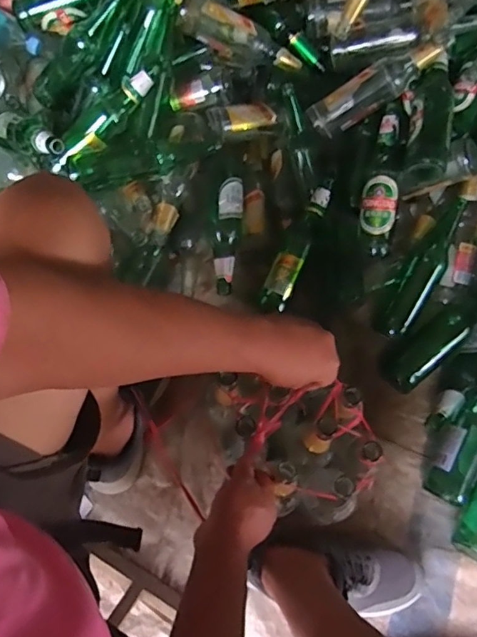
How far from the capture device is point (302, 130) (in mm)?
937

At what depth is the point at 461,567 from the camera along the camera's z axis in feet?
2.545

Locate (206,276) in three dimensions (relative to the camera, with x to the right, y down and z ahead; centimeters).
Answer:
(-6.1, -8.1, 95.9)

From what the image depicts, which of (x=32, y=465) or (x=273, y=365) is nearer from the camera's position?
(x=32, y=465)

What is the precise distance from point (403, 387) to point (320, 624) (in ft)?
1.343

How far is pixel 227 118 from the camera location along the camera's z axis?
37.81 inches

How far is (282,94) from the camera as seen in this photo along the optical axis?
0.924 metres

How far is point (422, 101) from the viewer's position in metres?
0.844

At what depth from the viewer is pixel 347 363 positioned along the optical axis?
2.901 ft

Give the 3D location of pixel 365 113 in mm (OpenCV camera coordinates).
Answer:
(222, -358, 875)

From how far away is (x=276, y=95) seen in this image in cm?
93.4

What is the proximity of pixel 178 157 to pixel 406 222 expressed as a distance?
0.455m

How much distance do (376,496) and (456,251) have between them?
0.440 metres

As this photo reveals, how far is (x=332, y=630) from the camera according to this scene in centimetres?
52.6

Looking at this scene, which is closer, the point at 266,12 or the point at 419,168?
the point at 419,168

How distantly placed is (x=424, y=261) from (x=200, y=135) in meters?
0.469

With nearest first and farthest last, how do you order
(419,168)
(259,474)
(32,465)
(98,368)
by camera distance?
1. (98,368)
2. (32,465)
3. (259,474)
4. (419,168)

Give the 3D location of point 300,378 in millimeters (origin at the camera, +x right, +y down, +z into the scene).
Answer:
(66, 64, 534)

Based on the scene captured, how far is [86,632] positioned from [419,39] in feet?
3.138

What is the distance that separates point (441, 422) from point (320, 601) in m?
0.377

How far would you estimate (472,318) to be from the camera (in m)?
0.855

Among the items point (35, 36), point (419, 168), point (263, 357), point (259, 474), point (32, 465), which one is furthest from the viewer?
point (35, 36)

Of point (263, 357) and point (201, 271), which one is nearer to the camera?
point (263, 357)
